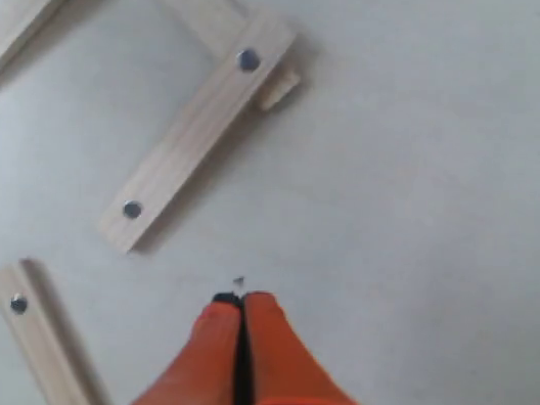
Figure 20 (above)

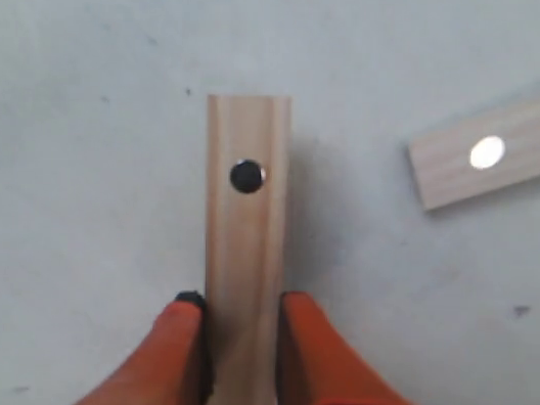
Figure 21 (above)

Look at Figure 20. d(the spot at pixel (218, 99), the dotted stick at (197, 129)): 1.4 cm.
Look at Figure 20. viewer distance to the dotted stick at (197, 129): 19.1 cm.
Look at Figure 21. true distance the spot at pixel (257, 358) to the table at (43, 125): 8.1 cm.
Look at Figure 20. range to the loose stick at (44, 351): 20.1 cm.
